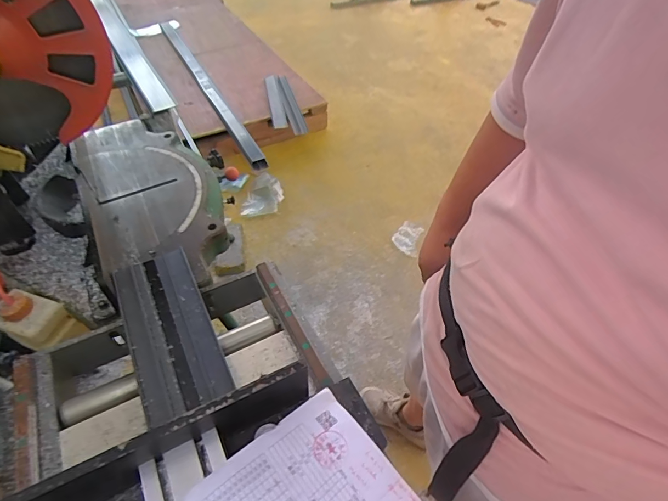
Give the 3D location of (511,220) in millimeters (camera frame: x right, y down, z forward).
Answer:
(143, -24, 326)

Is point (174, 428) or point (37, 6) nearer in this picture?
point (174, 428)

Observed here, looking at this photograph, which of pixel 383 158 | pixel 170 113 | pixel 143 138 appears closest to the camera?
pixel 143 138

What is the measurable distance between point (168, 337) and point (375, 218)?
57.33 inches

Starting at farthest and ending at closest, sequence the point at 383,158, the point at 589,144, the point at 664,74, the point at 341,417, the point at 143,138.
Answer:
the point at 383,158
the point at 143,138
the point at 341,417
the point at 589,144
the point at 664,74

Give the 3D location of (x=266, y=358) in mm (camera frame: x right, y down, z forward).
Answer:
(-96, 154, 575)

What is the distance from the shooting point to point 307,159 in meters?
2.13

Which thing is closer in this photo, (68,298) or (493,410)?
(493,410)

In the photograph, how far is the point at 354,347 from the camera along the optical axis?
1455 millimetres

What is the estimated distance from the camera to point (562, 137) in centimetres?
27.3

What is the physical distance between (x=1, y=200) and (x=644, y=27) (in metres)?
0.79

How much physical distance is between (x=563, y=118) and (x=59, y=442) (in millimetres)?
629

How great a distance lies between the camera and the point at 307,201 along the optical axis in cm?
195.3

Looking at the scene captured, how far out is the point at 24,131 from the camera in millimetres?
642

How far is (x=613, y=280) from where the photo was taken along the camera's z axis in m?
0.24

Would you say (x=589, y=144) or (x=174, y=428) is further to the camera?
(x=174, y=428)

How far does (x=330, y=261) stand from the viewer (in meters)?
1.72

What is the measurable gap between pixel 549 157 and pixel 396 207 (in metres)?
1.69

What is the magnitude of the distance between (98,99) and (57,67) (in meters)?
0.07

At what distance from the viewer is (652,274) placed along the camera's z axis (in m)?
0.21

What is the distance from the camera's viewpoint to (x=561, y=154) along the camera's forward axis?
277mm

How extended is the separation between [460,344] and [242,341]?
33.6 cm

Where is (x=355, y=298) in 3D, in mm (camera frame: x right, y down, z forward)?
(84, 189, 1583)
